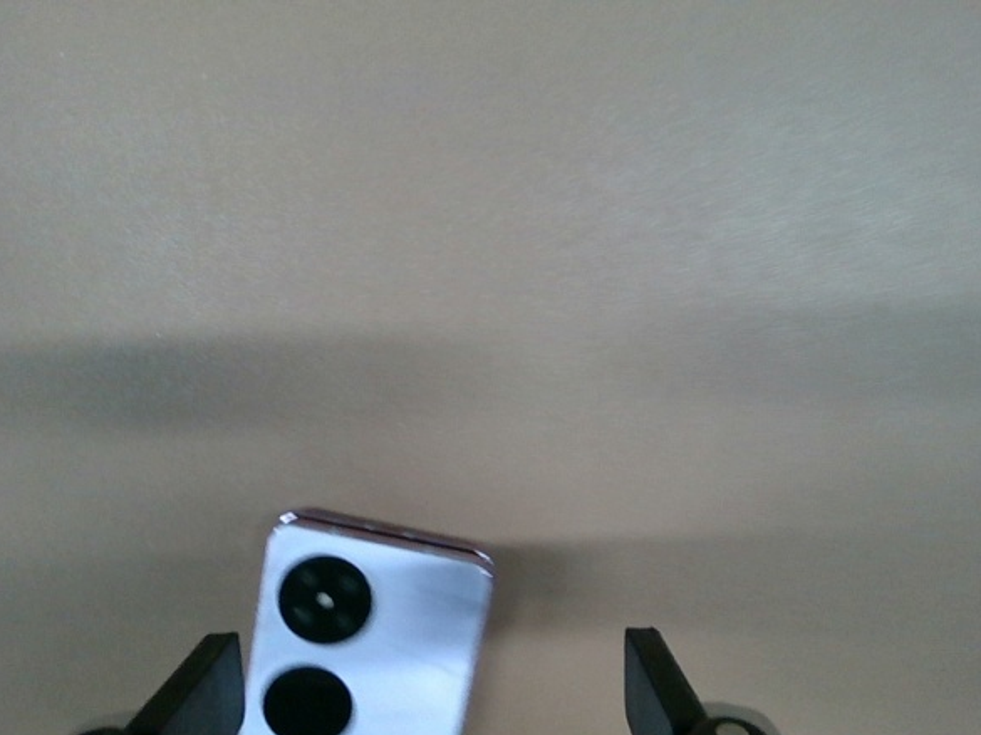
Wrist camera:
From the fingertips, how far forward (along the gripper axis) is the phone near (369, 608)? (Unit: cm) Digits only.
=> 4.0
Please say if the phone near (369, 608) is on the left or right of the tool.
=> left
